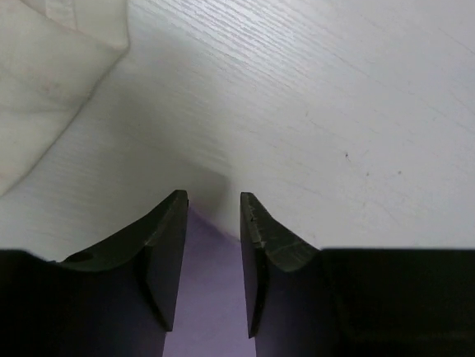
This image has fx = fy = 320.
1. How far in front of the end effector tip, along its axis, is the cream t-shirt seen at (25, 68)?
about 1.0 in
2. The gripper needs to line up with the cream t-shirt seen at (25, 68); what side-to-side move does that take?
2.9 in left
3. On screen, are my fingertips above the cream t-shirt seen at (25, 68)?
no
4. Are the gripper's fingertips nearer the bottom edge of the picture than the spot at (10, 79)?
yes
